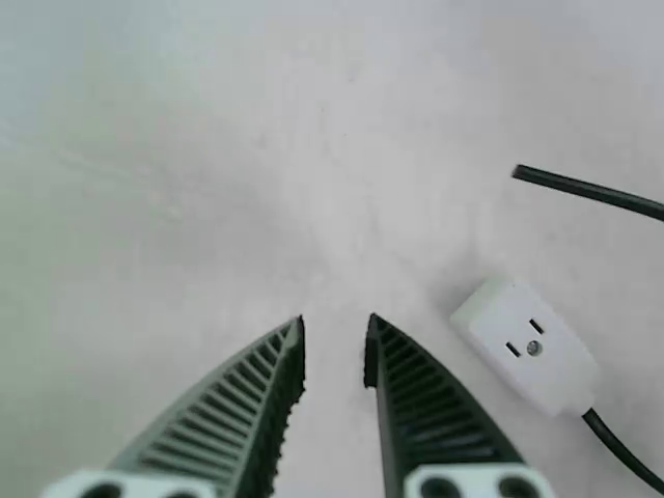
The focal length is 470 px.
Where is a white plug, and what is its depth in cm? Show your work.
Position in the image: (505, 321)
Opposite edges: (475, 292), (590, 407)
Apparent size = √((590 - 475)² + (407 - 292)²) = 163 px
Actual size ≈ 5.6 cm
Distance from the camera = focal length × actual size / apparent size = 470 × 5.6 / 163 = 16.1 cm
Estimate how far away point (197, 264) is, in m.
0.173
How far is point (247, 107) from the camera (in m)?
0.174
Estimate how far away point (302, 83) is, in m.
0.174
